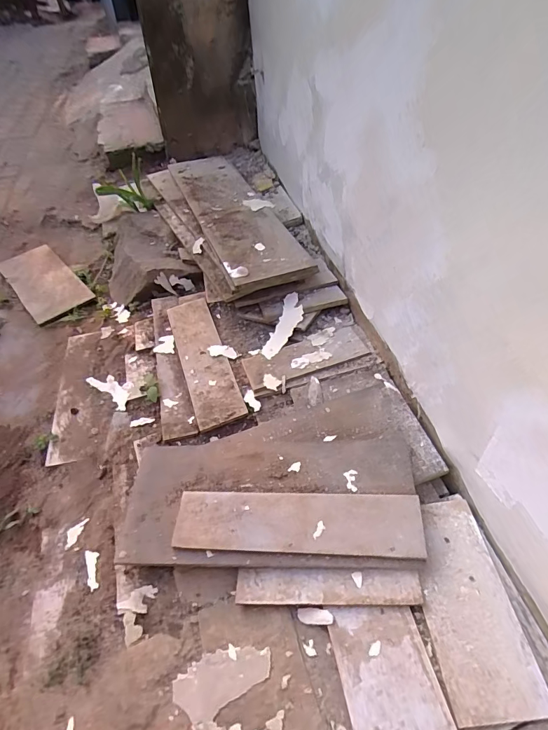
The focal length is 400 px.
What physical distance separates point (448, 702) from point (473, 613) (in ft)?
0.265

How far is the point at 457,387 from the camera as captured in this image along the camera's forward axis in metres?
0.460

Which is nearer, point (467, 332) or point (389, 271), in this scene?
point (467, 332)

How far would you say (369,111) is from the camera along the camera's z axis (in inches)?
19.56

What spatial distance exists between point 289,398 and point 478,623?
0.344 metres

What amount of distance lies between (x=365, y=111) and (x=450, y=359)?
327mm

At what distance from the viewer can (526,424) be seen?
14.10 inches

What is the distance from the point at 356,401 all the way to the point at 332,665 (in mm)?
308

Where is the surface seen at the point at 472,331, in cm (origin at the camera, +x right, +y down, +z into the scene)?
(19.8, -3.4, 40.2)

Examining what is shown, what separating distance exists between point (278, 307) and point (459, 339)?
0.355 meters

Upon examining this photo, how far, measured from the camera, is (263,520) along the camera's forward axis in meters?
0.470

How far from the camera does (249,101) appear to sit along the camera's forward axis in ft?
3.418

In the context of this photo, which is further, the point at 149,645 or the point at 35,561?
the point at 35,561

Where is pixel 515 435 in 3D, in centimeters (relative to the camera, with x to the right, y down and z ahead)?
(22.7, 6.6, 38.0)

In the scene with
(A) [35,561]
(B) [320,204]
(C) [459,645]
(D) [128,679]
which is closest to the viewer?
(C) [459,645]

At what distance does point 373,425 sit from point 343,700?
29.5 centimetres

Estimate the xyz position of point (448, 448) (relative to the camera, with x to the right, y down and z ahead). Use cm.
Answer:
(21.9, 10.5, 50.6)

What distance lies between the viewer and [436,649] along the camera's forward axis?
1.267 ft

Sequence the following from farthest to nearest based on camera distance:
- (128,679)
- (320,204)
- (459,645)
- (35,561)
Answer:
(320,204) > (35,561) > (128,679) > (459,645)

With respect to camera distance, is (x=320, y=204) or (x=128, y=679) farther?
(x=320, y=204)

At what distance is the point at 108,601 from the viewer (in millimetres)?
475

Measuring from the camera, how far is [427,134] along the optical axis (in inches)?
16.20

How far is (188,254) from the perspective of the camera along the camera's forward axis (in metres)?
0.862
